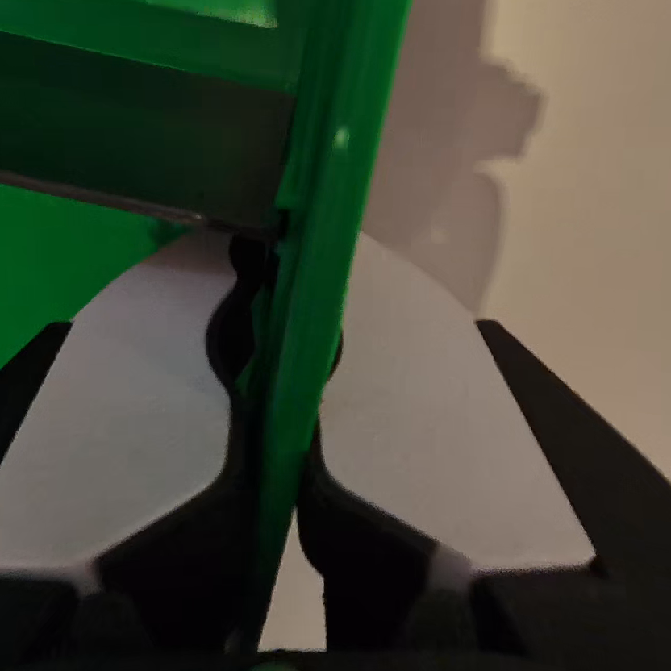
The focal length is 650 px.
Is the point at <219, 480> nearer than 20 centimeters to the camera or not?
Yes
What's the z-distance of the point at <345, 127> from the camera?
Close to 6.5 centimeters.
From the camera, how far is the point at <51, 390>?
The point at <51, 390> sits about 8.3 centimeters away.
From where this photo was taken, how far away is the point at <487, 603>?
Maybe 6.7 centimeters.
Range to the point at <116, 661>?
Depth: 5.6 centimeters.
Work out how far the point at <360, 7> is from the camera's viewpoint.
Estimated at 6.0 centimeters.
